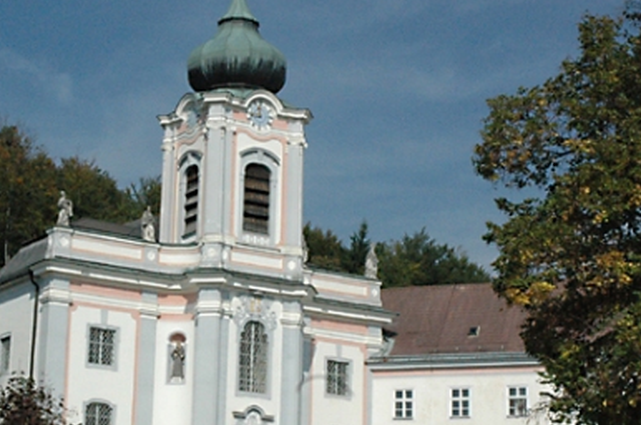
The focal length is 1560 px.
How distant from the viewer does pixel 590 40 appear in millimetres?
21178

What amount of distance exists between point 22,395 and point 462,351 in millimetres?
32710

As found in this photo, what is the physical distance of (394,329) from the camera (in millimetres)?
66983

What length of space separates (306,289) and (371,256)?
20.0ft

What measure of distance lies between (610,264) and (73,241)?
131 ft

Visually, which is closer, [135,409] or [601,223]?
[601,223]

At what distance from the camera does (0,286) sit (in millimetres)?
59198

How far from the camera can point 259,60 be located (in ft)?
202

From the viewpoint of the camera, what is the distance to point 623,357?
1813 centimetres

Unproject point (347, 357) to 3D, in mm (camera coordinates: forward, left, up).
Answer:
(62045, -1090, -5784)

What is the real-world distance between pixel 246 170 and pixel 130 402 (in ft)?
32.7

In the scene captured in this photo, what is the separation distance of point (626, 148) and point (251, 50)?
43.3 meters

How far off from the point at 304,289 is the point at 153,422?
7532 millimetres

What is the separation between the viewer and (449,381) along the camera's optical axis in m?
63.1

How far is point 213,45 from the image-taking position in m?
62.1

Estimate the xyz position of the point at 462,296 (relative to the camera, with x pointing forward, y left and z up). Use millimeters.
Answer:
(66950, -6053, -3588)

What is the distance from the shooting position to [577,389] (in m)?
18.8

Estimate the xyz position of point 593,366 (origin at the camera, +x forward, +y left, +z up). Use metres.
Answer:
(19.07, -3.31, -1.86)

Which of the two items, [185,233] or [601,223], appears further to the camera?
[185,233]

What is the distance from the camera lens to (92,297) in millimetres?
56475
